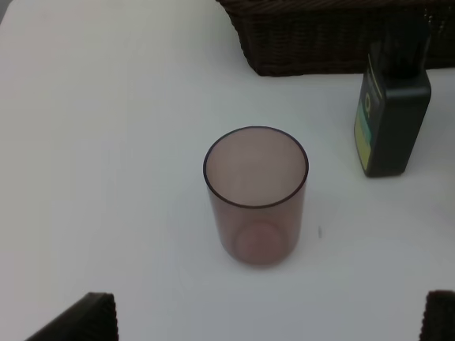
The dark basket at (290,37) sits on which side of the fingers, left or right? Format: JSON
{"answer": "right"}
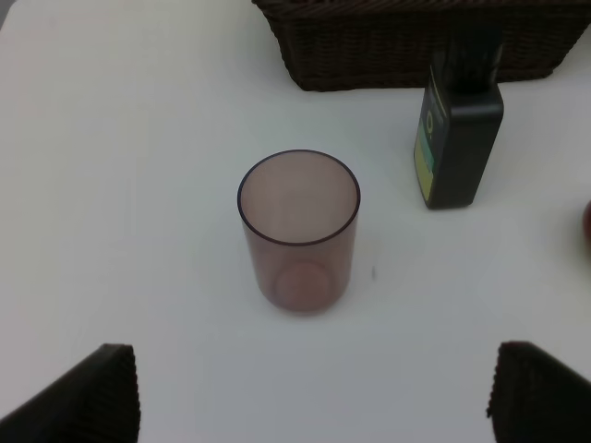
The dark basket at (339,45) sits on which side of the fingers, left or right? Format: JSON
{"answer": "right"}
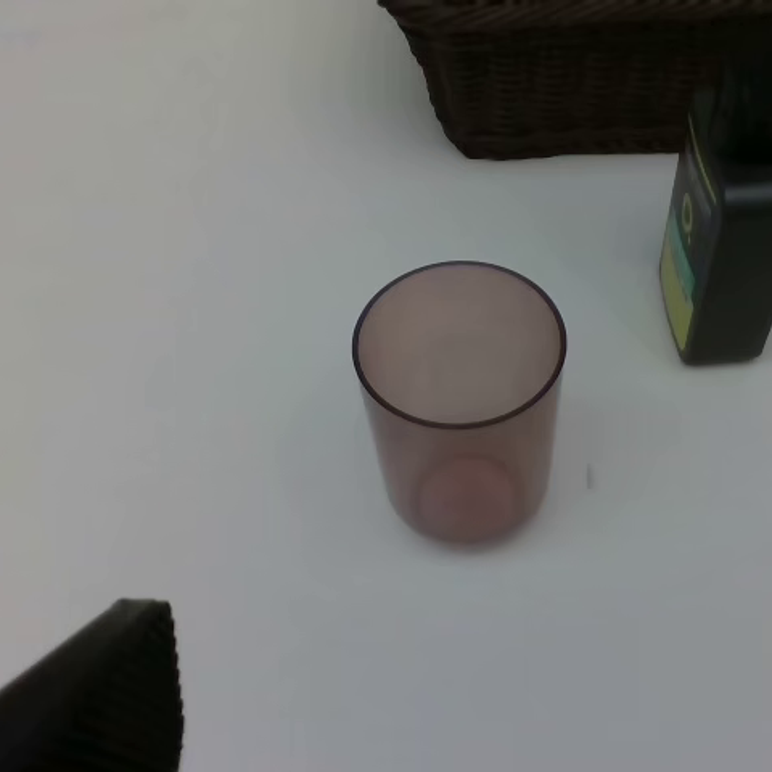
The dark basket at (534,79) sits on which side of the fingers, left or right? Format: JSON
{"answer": "right"}
